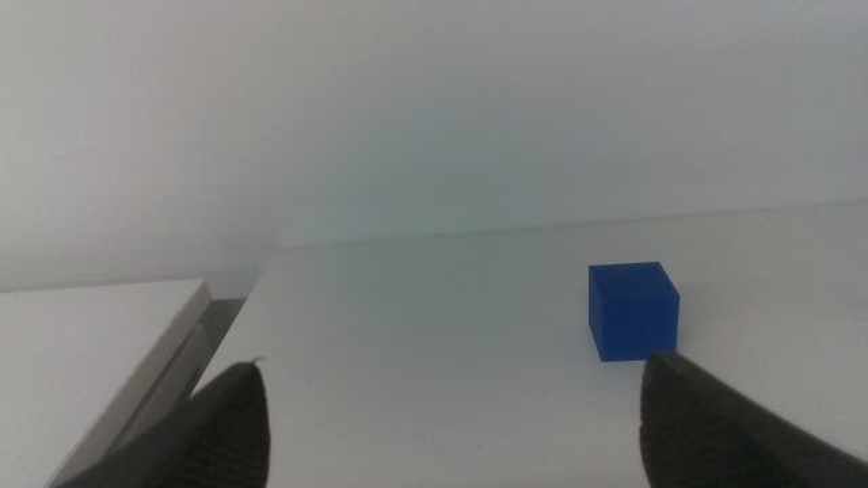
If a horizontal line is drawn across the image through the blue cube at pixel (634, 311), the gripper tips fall below it.
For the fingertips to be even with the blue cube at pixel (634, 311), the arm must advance 25.6 centimetres.
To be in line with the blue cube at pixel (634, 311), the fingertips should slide 12.6 centimetres right.
